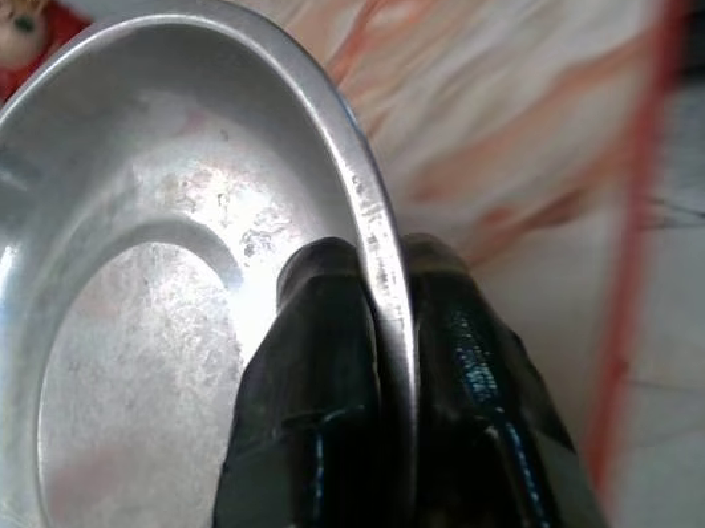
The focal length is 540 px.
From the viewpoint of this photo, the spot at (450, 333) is 7cm away.
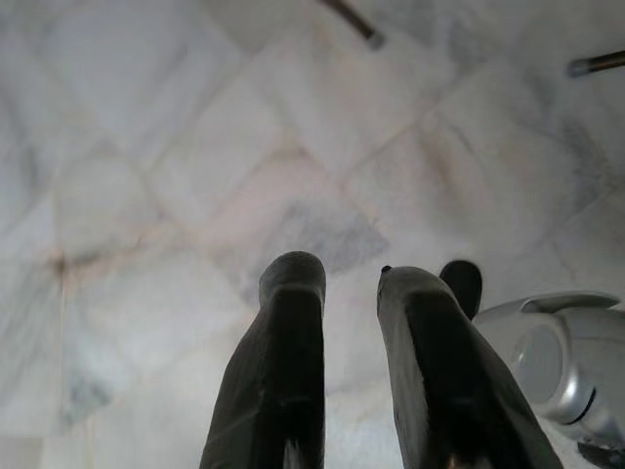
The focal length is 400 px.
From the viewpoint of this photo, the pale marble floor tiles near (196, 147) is 72cm away.
